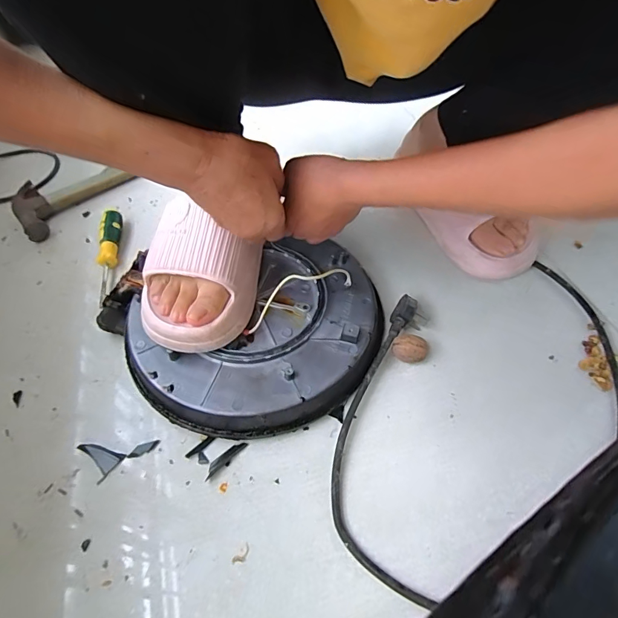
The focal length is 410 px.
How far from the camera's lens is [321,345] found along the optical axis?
0.404 metres

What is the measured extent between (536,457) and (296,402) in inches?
8.53

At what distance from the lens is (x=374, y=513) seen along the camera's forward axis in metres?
0.342

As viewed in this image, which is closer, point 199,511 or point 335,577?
point 335,577

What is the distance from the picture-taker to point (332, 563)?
323 mm

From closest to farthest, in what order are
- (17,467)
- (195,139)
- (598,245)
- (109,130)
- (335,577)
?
(109,130) < (195,139) < (335,577) < (17,467) < (598,245)

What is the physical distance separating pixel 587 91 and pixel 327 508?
1.434 feet

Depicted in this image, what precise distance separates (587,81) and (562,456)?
0.335 meters

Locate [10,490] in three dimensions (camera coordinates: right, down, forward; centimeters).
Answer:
(-27.4, 16.7, 37.3)

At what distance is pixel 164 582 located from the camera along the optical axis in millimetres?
322

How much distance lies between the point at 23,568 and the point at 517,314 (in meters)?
0.537

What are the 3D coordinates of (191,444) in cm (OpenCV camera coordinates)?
(-11.2, 12.8, 38.7)

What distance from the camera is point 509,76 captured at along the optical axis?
41.4cm

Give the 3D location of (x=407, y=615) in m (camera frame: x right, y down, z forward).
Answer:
(0.071, 0.220, 0.293)

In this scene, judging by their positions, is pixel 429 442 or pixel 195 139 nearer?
pixel 195 139

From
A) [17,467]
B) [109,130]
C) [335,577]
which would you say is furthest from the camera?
[17,467]

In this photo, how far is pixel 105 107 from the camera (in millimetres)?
239

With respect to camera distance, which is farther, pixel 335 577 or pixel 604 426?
pixel 604 426

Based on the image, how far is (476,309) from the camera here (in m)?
0.467

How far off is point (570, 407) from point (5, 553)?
52.3cm

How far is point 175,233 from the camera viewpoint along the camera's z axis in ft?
1.307

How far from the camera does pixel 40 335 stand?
485 mm

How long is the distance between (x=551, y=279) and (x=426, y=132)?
23.3 centimetres
